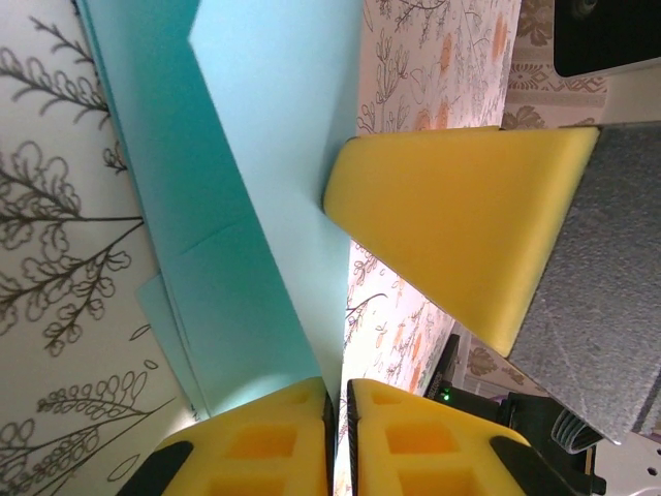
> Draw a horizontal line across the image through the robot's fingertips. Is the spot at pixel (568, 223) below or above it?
above
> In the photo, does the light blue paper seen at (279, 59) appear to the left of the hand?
yes
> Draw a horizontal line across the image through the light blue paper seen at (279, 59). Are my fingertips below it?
yes
